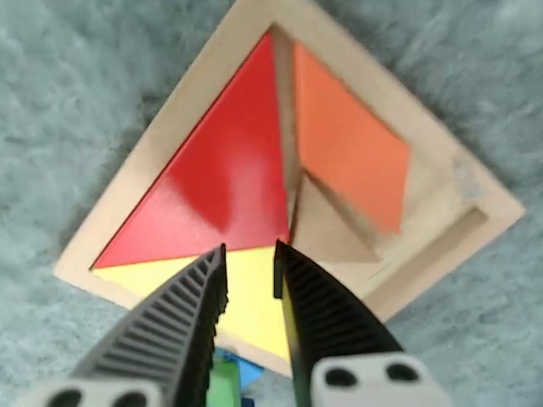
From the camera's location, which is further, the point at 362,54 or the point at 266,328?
the point at 266,328

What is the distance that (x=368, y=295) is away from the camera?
6.51 inches

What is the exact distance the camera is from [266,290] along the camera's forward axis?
0.156 meters

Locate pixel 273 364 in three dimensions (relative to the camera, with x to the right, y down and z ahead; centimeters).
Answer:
(0.5, 8.0, 18.7)

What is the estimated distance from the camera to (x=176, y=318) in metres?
0.092

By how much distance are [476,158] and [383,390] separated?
0.088m

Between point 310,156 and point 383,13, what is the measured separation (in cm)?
4.5

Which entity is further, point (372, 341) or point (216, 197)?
point (216, 197)

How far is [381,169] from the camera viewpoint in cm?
12.8

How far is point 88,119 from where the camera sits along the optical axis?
12.1cm

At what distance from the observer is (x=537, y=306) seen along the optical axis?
172mm

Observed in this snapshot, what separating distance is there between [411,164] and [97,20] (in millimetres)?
106

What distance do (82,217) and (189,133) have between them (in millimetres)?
58

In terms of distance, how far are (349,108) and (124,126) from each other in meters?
0.070

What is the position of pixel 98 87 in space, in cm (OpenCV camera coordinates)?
(-4.9, -3.3, 11.6)

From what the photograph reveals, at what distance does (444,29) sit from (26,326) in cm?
20.7

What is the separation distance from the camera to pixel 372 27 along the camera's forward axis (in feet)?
0.359

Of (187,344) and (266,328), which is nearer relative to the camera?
(187,344)

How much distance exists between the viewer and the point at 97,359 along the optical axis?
0.262ft

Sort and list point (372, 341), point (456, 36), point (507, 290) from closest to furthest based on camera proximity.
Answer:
point (372, 341) → point (456, 36) → point (507, 290)

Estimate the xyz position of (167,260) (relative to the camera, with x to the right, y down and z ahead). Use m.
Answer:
(-0.036, 0.024, 0.147)

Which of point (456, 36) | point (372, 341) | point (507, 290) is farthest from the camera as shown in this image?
point (507, 290)

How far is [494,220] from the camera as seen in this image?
0.450 feet
